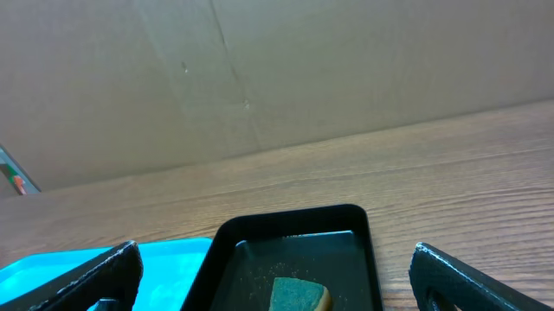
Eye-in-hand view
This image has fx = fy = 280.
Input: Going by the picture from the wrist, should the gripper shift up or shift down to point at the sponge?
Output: Down.
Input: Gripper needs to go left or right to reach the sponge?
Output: Right.
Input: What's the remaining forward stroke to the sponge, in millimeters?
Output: 110mm.
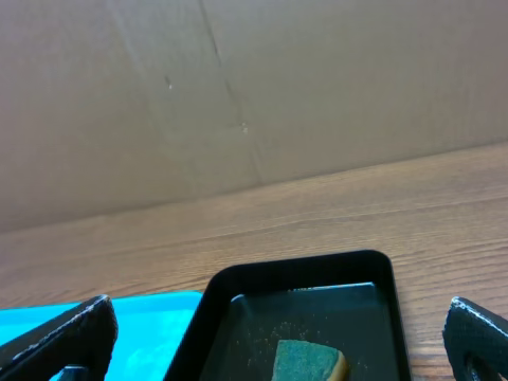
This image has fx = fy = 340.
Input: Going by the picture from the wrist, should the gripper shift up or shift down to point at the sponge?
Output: Down.
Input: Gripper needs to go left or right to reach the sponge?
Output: Right.
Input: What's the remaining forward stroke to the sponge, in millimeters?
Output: 110mm.
